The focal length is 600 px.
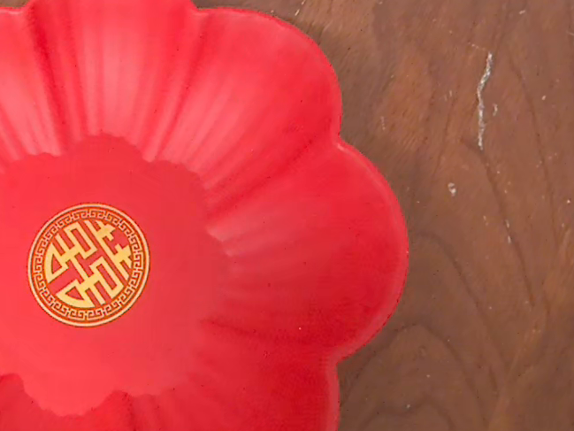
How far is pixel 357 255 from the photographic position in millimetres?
255

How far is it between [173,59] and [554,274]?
0.191 meters

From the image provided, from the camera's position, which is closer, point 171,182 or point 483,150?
point 171,182

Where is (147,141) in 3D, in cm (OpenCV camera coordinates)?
(-7.3, -3.7, 31.0)

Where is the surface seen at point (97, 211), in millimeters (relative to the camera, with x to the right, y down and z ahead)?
(-95, -2, 293)

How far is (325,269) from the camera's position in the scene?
26.2 cm

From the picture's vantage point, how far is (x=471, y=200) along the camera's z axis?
323 millimetres

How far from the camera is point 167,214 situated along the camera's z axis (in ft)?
0.975

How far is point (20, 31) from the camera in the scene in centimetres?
28.0

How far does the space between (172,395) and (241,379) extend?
0.105ft

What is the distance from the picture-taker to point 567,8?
14.80 inches

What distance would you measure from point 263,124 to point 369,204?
0.064 m

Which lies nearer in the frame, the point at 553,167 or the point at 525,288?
the point at 525,288

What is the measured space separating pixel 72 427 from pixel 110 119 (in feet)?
0.494

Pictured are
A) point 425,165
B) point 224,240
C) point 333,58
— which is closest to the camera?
point 224,240

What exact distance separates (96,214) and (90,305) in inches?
1.79

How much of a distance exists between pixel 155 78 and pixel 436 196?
0.144m

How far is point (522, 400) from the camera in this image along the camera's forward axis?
0.287 metres

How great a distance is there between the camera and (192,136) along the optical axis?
12.07 inches

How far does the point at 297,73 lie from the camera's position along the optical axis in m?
0.283

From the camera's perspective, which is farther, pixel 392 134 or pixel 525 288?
pixel 392 134

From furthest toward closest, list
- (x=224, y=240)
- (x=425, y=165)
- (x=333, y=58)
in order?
1. (x=333, y=58)
2. (x=425, y=165)
3. (x=224, y=240)

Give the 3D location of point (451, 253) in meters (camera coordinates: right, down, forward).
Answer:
(0.067, 0.017, 0.311)
